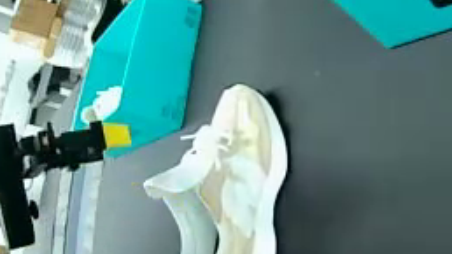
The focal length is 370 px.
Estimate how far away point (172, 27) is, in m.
0.697
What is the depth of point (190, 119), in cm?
68.0
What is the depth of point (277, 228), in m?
0.462
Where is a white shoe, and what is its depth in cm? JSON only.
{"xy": [219, 190], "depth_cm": 41.9}
